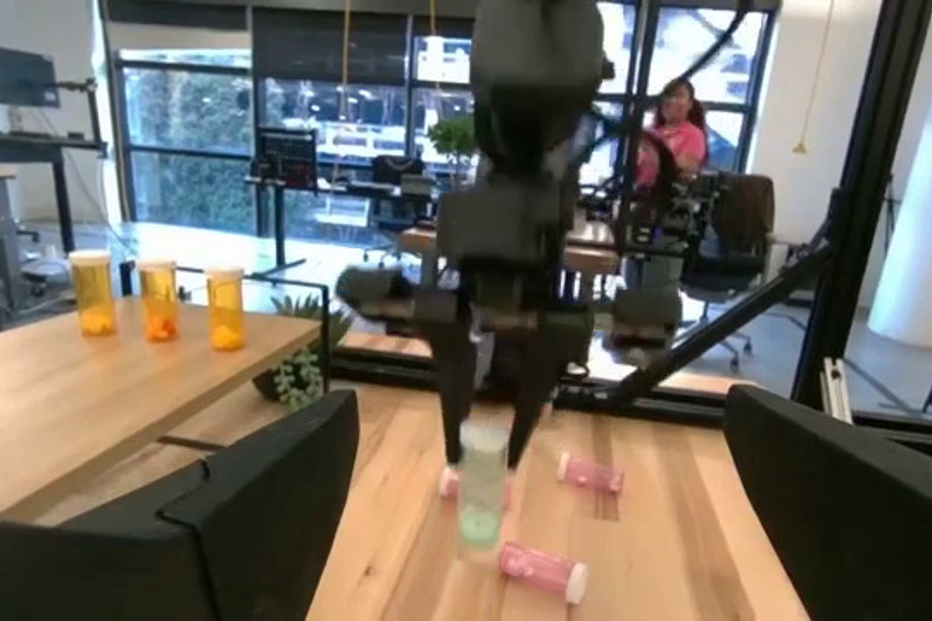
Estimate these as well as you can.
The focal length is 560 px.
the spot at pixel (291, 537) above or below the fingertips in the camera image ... below
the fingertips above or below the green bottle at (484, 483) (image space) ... above
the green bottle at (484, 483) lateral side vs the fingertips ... left
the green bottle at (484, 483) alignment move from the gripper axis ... 1.4cm left, 11.9cm down
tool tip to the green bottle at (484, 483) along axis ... 13.8cm
